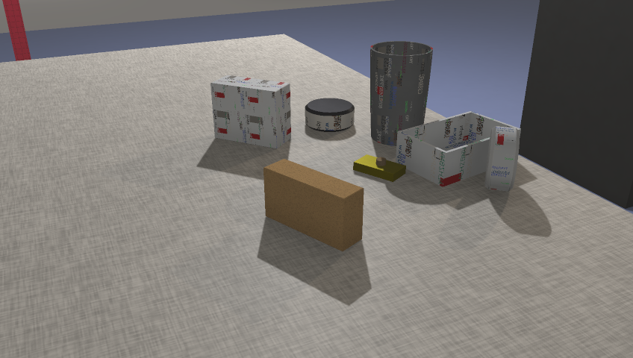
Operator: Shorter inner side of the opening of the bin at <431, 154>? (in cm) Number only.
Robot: 9
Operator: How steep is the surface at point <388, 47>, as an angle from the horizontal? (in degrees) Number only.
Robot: 89
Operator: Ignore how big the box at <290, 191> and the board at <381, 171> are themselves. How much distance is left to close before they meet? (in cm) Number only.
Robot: 15
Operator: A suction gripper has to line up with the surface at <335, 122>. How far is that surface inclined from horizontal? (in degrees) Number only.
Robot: 90
